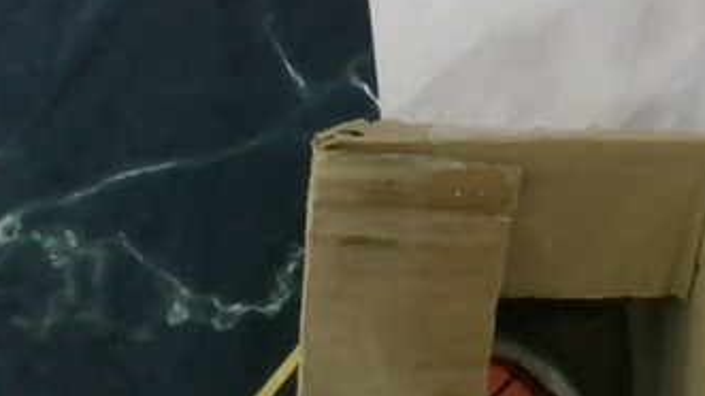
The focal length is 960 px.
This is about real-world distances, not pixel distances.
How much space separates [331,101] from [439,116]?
0.043 meters

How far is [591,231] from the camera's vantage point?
0.240m

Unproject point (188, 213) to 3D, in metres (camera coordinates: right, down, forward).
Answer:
(-0.063, 0.006, 0.388)

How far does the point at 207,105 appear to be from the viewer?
0.386 meters

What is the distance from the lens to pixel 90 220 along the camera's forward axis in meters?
0.390

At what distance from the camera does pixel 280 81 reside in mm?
384

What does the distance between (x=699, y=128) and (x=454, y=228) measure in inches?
7.93

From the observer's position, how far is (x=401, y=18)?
0.380m

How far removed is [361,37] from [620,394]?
0.173 meters

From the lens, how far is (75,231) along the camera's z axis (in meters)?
0.390

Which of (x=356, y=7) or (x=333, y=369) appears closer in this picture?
(x=333, y=369)

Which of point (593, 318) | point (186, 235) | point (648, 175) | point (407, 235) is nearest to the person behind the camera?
point (407, 235)

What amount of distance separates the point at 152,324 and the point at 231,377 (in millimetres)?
37

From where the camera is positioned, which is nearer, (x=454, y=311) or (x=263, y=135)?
(x=454, y=311)

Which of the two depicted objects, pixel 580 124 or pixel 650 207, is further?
pixel 580 124

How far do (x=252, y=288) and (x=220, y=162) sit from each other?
0.167 ft

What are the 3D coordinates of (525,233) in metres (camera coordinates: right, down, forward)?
(0.043, 0.009, 0.240)

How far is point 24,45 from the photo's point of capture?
1.279 ft

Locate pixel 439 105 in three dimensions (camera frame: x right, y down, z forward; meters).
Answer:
(0.034, -0.037, 0.380)

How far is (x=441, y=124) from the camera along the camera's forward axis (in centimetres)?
38.1

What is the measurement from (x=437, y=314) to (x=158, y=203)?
0.199 meters

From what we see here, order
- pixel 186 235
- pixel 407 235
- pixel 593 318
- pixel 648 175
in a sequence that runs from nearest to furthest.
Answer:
pixel 407 235 → pixel 648 175 → pixel 593 318 → pixel 186 235

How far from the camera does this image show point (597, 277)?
0.245m
